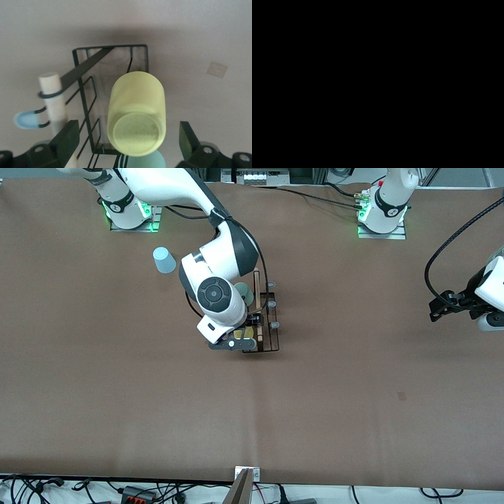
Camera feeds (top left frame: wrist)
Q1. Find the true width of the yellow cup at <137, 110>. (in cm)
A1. 5.5 cm.

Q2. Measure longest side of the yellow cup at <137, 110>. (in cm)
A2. 9.0 cm.

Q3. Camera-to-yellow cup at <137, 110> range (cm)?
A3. 15.2 cm.

